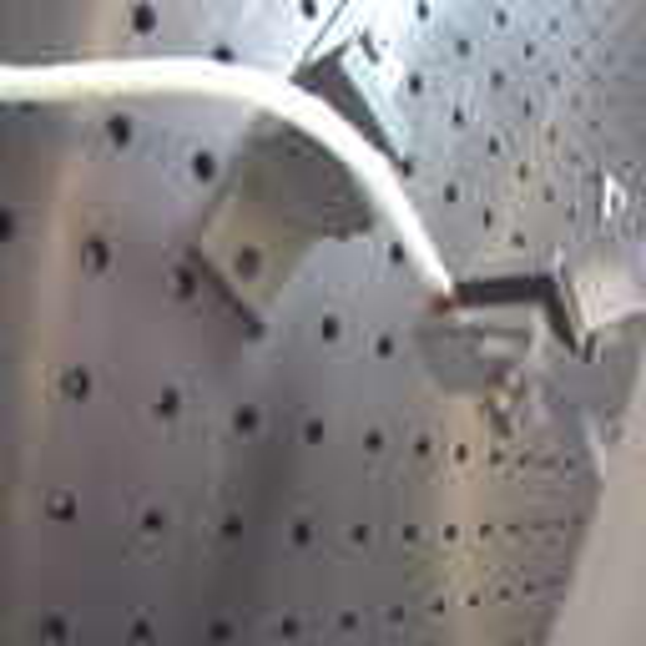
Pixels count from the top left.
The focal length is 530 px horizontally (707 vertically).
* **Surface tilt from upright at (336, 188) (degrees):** 2
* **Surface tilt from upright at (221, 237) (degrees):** 88
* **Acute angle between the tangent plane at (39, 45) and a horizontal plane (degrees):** 0
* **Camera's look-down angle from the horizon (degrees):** 54
